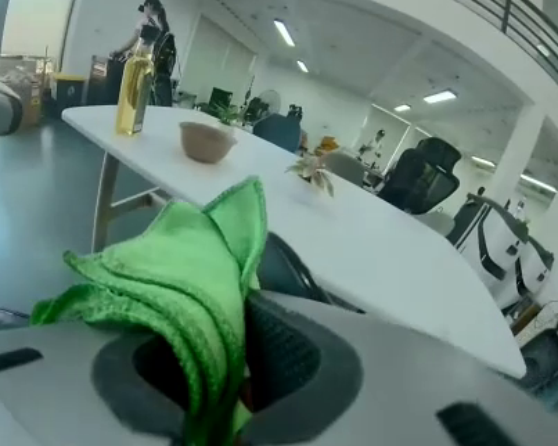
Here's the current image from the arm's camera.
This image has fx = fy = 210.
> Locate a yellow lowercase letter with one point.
No yellow lowercase letter in view, so I can't say.
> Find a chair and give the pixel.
(290, 269)
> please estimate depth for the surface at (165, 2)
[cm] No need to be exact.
179 cm.
